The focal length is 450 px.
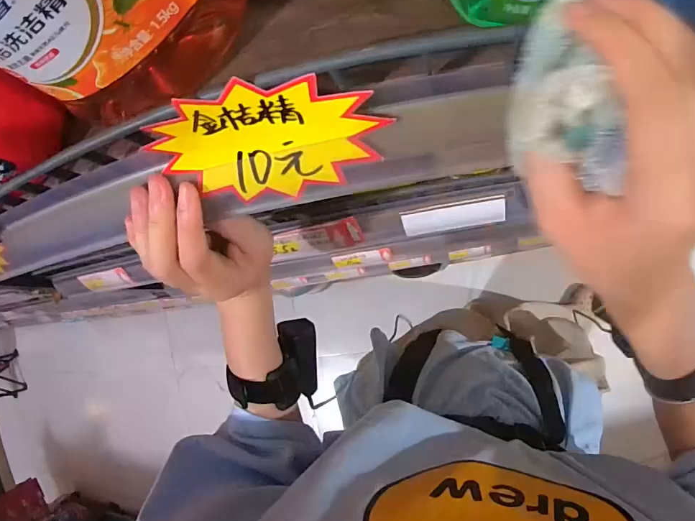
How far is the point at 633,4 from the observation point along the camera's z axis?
99mm

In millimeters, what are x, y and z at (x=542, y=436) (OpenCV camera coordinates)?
(186, 185, 396)

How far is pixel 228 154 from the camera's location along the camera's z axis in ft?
0.63

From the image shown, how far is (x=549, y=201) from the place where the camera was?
0.479 feet

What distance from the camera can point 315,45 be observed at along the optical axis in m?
0.19

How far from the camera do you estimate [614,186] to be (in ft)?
0.41

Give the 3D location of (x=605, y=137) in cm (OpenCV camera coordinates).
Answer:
(8.0, -3.9, 11.9)

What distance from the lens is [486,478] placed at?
0.28m

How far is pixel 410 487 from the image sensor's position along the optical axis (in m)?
0.27

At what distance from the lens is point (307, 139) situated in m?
0.18

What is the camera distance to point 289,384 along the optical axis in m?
0.36
